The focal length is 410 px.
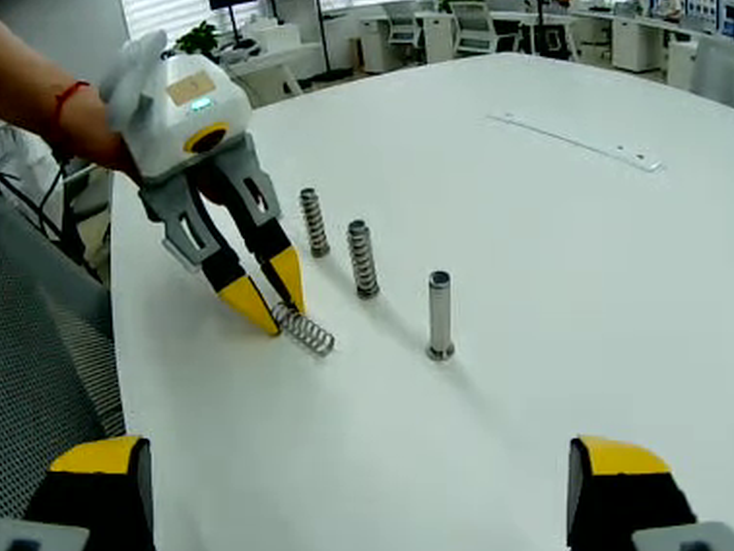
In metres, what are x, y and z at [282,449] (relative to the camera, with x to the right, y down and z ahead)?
(-0.046, 0.096, 0.207)

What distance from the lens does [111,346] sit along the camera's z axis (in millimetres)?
326

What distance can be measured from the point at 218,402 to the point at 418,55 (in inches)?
185.44

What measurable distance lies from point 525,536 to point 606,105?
0.735 m

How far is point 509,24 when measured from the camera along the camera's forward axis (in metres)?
3.159

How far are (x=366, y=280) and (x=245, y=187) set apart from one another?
0.106 meters

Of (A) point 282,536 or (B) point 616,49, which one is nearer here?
(A) point 282,536

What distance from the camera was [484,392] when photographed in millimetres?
220

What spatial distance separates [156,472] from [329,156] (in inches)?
17.79

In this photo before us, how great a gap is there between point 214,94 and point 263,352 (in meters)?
0.168

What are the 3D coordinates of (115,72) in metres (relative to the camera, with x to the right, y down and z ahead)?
(-0.133, -0.105, 0.166)

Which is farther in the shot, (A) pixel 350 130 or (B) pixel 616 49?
(B) pixel 616 49

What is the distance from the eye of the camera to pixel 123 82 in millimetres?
167

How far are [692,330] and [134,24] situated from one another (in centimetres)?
492.9

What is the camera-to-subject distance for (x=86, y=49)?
121.91 inches

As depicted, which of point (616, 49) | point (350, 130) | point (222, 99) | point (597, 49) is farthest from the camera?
point (597, 49)

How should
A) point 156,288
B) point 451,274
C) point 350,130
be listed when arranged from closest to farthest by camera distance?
point 451,274, point 156,288, point 350,130

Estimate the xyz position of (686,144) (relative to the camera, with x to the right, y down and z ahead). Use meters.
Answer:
(0.488, -0.191, 0.458)

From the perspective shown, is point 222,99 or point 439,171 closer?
point 222,99

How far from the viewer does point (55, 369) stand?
0.238m

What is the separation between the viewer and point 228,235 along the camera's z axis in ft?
1.330

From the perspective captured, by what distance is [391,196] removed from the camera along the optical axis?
42.0cm

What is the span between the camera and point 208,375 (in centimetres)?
25.6
